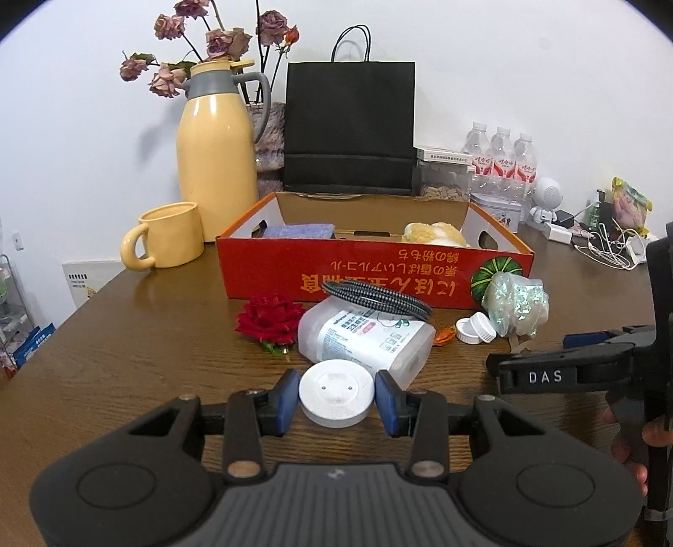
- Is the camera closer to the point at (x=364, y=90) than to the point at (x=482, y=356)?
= nope
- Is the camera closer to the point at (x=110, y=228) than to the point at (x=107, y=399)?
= nope
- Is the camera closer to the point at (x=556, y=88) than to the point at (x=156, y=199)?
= yep
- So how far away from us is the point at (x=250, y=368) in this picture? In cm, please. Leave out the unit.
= 23.9
